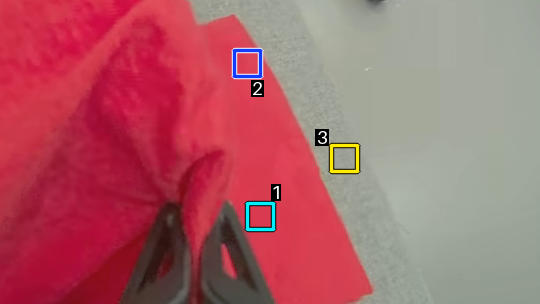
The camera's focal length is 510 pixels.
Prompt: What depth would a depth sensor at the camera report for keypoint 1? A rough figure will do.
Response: ~229 mm

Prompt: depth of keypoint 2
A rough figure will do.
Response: ~254 mm

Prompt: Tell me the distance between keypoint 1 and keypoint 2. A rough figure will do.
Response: ~77 mm

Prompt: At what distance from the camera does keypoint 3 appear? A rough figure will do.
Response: ~284 mm

